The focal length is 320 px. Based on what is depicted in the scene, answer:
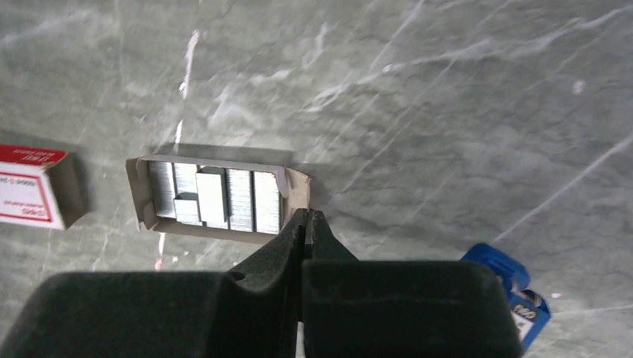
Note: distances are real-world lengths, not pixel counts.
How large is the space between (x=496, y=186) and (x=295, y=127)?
9.9 cm

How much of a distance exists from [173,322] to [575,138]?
17.0 cm

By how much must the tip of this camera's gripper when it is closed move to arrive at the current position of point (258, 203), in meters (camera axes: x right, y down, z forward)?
(-0.027, -0.005, 0.017)

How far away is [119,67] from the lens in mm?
149

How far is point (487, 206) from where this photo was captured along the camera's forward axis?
15.6 cm

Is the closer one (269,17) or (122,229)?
(269,17)

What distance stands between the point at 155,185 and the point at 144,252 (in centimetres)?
4.6

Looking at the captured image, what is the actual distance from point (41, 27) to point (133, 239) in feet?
0.368

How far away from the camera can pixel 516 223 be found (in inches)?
6.21

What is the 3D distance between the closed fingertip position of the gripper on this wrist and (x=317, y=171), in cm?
2.3

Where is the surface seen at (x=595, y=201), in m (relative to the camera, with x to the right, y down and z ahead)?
(0.128, 0.011, 0.150)

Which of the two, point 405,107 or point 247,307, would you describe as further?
point 405,107

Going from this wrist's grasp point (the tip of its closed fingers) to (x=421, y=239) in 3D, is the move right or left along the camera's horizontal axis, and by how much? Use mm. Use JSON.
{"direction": "right", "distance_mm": 57}

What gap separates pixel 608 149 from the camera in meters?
0.141

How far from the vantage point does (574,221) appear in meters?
0.155

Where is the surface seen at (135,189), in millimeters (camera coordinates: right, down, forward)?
(-96, 6, 166)

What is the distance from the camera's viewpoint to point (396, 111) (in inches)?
5.68

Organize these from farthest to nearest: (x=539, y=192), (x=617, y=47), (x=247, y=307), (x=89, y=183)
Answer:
(x=89, y=183) → (x=539, y=192) → (x=617, y=47) → (x=247, y=307)

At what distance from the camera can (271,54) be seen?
0.140 metres

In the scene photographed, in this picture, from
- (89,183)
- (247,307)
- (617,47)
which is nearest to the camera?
(247,307)

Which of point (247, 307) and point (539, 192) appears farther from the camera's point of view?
point (539, 192)

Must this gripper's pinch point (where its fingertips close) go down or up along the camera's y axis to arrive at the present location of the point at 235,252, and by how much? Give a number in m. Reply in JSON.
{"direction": "down", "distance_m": 0.023}

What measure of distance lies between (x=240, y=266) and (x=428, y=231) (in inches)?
4.33

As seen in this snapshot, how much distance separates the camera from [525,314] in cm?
13.6

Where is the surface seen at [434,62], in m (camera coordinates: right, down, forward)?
(0.047, -0.048, 0.135)

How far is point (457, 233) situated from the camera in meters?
0.163

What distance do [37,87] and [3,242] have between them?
10.6cm
